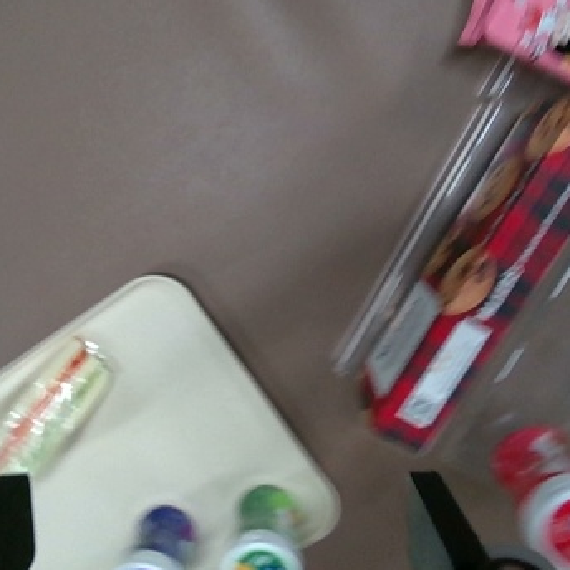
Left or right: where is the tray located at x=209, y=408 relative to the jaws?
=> Left, judging by the image.
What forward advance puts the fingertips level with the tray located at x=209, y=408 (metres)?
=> Roughly 0.364 metres.
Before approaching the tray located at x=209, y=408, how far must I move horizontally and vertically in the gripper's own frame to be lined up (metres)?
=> You'd move 0.039 metres to the left and 0.118 metres down.
